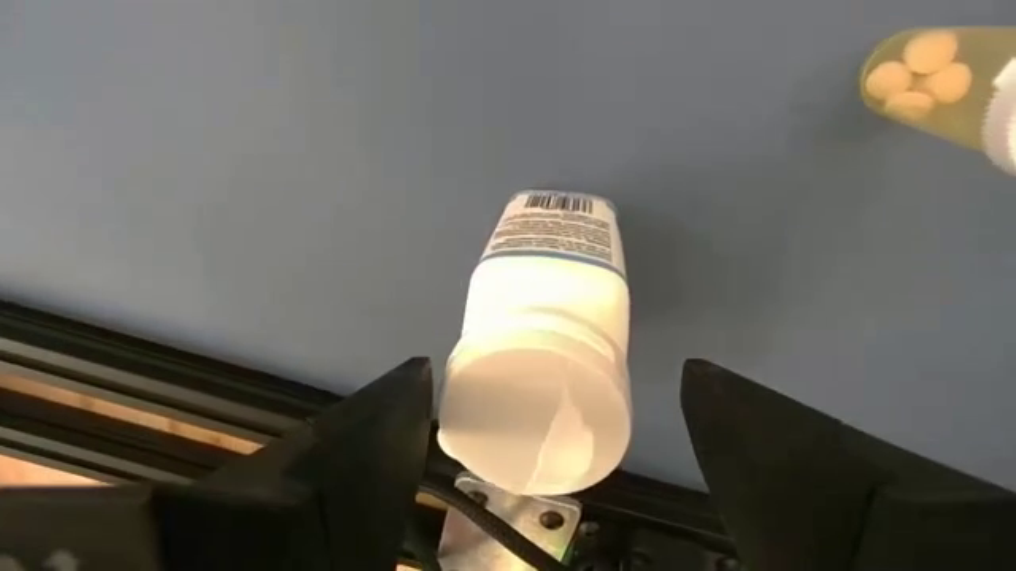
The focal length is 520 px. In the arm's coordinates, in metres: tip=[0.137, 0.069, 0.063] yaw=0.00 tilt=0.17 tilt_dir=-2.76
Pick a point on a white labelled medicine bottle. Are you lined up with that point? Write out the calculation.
White labelled medicine bottle: pixel (540, 357)
Going straight down, the gripper lands at: (559, 379)
Offset right in the image ≈ -0.003 m
Offset up in the image ≈ 0.013 m
Image right, in the arm's axes = (cos(yaw), sin(yaw)) = (cos(0.00), sin(0.00)) = (1.000, 0.000)
Image up, in the arm's axes = (-sin(yaw), cos(yaw)) = (0.000, 1.000)
Move = offset right × image right + offset up × image up = -0.003 × (1.000, 0.000) + 0.013 × (0.000, 1.000) = (-0.003, 0.013) m
New position = tip + move = (0.137, 0.069) + (-0.003, 0.013) = (0.134, 0.082) m
Length of the move = √((-0.003)² + 0.013²) = 0.013 m
Lined up (within 0.02 m)? 0.013 < 0.02, so yes
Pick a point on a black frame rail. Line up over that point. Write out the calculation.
Black frame rail: pixel (192, 398)
Going straight down, the gripper lands at: (559, 379)
Offset right in the image ≈ -0.157 m
Offset up in the image ≈ -0.065 m
Image right, in the arm's axes = (cos(yaw), sin(yaw)) = (cos(0.00), sin(0.00)) = (1.000, 0.000)
Image up, in the arm's axes = (-sin(yaw), cos(yaw)) = (0.000, 1.000)
Move = offset right × image right + offset up × image up = -0.157 × (1.000, 0.000) + (-0.065) × (0.000, 1.000) = (-0.157, -0.065) m
New position = tip + move = (0.137, 0.069) + (-0.157, -0.065) = (-0.020, 0.004) m
Length of the move = √((-0.157)² + (-0.065)²) = 0.170 m
Lined up before the move (within 0.02 m)? 0.170 ≥ 0.02, so no
